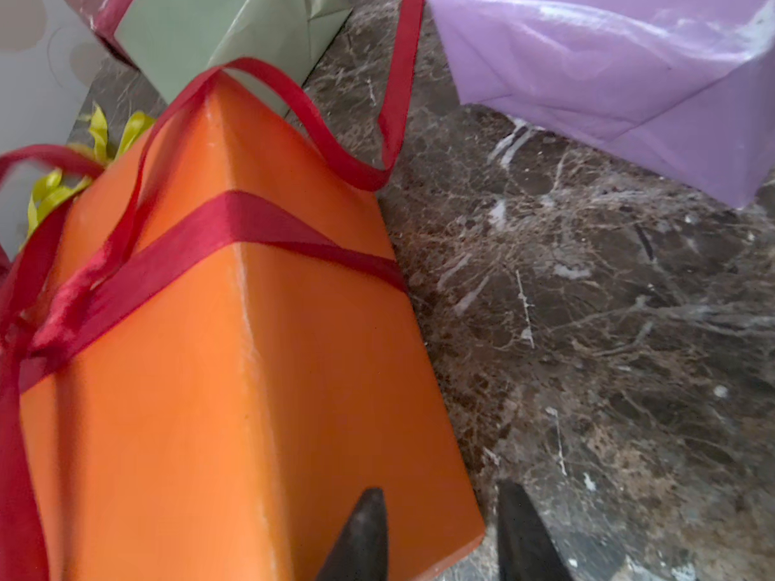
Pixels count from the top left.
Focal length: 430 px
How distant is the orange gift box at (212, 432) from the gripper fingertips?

2.5 in

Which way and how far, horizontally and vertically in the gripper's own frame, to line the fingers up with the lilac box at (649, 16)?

2.3 in to the right and 3.6 in up

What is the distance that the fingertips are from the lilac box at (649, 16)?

5.2 in

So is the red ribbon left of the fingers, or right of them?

Left

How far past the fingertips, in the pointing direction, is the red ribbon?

2.7 in

